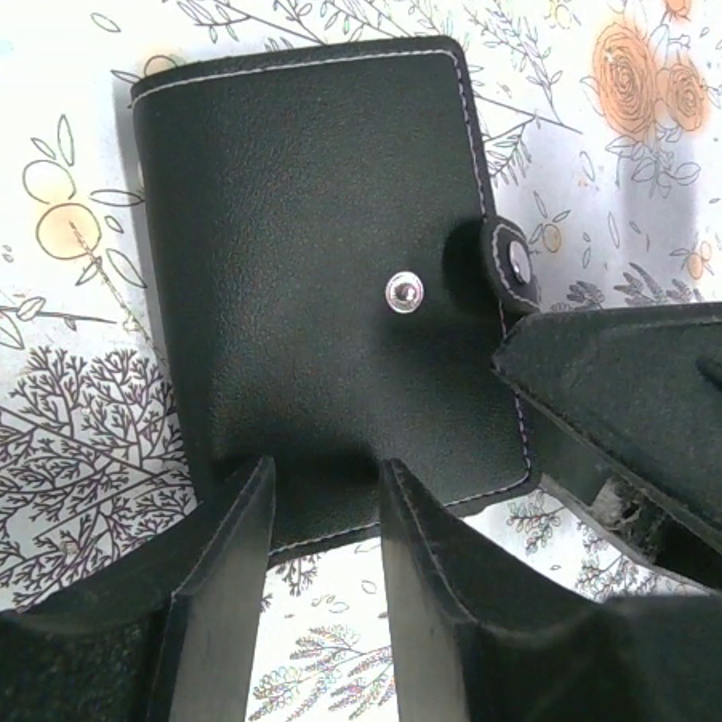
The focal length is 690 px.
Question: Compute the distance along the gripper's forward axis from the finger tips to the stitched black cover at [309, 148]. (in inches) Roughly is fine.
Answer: 2 in.

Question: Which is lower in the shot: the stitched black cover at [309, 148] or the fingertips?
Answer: The fingertips.

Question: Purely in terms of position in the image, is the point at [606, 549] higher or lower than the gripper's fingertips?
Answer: Lower.

